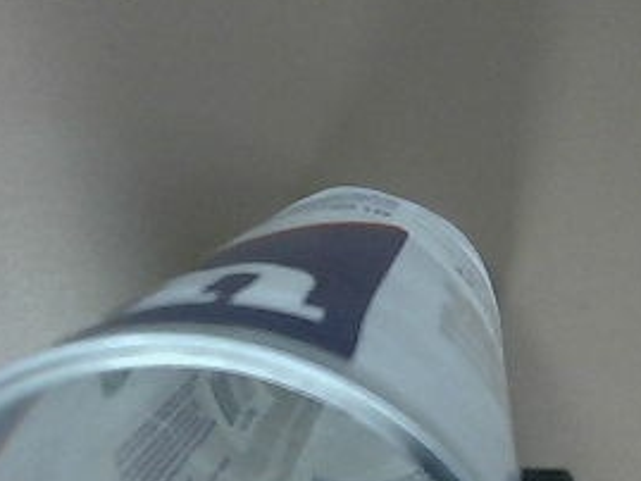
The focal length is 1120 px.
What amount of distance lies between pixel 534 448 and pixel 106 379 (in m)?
0.175

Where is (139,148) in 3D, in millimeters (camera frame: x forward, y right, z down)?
(313, -49, -25)

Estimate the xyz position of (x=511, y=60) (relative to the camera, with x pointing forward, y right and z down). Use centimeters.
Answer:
(30.9, 5.3, -5.0)

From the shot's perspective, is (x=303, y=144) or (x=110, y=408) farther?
(x=303, y=144)

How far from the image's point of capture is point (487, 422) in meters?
0.152

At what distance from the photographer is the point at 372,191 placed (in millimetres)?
314

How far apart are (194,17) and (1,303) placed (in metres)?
0.096

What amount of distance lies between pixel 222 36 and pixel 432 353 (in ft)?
0.567

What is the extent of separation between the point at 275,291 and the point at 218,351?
0.084 ft

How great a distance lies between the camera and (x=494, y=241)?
31.7 centimetres

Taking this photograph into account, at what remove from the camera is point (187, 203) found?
0.315 m

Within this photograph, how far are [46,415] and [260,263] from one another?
40 mm

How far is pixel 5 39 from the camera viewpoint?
1.012 feet

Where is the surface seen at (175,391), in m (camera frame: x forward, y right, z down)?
(0.200, -0.025, 0.027)

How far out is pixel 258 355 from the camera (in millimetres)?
127

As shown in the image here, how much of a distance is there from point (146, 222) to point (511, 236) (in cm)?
10.3

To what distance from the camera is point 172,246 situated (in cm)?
31.7

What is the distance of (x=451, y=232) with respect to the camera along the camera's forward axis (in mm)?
309

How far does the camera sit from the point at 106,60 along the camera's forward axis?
309 mm

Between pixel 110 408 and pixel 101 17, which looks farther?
pixel 101 17

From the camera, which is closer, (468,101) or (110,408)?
(110,408)
